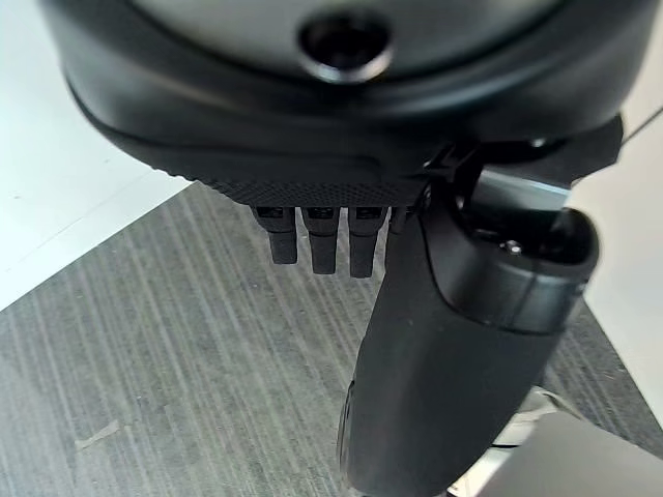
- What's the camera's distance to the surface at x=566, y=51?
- about 1.6 in
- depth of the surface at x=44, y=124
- about 18.2 in
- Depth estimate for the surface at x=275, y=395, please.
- about 23.4 in
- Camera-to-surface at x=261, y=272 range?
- about 24.5 in
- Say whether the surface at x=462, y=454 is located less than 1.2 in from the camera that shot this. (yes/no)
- no
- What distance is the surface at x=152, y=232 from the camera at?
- about 26.9 in
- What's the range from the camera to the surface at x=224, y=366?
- about 24.3 in
